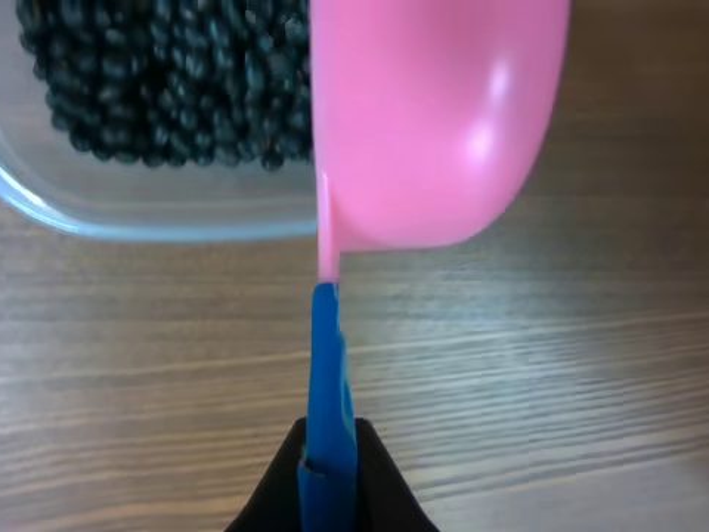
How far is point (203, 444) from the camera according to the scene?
278 millimetres

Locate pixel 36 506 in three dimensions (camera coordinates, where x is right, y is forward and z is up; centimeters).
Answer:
(-18.7, 27.2, -14.1)

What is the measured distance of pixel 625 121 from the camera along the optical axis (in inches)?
9.80

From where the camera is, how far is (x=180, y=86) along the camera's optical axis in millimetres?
166

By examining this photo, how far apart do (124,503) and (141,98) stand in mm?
246

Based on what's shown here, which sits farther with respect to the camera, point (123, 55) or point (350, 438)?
point (123, 55)

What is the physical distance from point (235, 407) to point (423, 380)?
113mm

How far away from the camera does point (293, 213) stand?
0.512ft

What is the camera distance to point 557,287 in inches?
11.27

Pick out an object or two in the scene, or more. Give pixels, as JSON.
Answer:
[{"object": "clear tub", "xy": [89, 222]}, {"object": "pink scoop", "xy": [436, 120]}]

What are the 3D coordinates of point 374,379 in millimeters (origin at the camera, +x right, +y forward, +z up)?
(12, 286, -67)

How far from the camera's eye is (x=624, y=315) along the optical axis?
0.308 meters

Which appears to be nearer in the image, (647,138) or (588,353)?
(647,138)

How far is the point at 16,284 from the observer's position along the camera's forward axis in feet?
0.706

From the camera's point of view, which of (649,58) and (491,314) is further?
(491,314)

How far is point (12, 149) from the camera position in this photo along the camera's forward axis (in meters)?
0.134

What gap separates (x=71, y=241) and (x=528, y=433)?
307 mm

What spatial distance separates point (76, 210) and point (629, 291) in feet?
0.988
